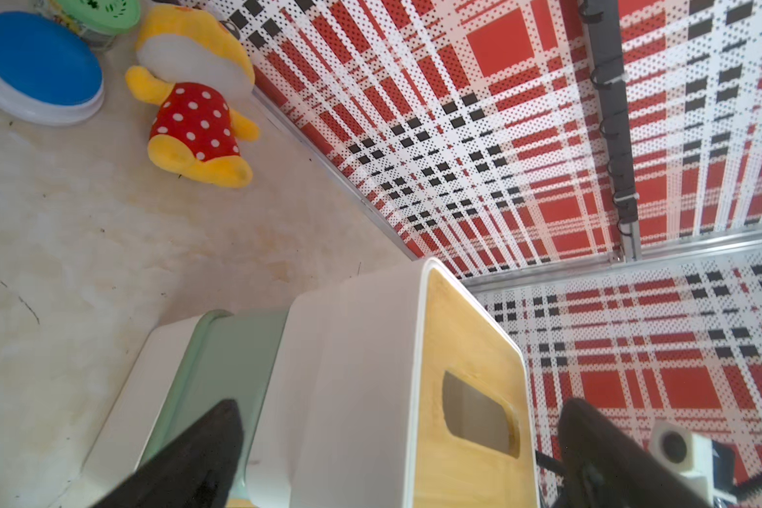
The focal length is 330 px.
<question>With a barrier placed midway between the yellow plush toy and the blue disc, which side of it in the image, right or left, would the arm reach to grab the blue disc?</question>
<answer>left</answer>
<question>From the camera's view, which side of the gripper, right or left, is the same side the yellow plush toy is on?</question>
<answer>left</answer>
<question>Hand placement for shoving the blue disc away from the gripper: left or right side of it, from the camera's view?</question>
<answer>right</answer>
